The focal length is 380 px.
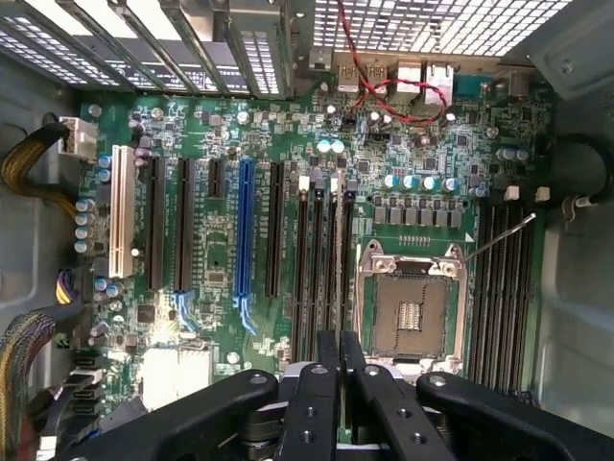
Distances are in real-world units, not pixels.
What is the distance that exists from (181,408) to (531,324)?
0.26 meters

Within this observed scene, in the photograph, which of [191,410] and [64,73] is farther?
[64,73]

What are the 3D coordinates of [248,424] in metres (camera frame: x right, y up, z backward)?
(-0.015, -0.048, -0.096)

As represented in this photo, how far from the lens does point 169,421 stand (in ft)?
0.27

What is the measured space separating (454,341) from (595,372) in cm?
7.9

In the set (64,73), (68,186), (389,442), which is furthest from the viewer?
(68,186)

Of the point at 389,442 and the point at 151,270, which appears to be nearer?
the point at 389,442

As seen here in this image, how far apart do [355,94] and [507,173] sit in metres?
0.12

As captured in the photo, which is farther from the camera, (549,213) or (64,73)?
(549,213)

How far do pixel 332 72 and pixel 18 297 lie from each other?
0.23 metres

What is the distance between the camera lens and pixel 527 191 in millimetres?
257

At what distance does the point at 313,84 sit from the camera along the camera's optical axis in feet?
0.83

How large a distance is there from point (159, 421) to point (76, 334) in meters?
0.19

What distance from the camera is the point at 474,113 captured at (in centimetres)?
25.5

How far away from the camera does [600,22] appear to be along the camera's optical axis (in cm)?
15.8

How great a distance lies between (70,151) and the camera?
0.23 m

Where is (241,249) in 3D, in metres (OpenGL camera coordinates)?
(-0.043, -0.009, -0.249)

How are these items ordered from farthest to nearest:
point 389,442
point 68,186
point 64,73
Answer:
1. point 68,186
2. point 64,73
3. point 389,442

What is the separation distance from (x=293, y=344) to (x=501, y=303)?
5.81 inches

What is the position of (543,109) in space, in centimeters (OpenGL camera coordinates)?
(16.3, 8.6, -25.7)

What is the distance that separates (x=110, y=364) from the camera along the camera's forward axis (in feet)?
0.85

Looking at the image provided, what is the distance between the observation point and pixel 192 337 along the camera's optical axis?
0.838ft

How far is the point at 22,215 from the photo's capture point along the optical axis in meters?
0.21
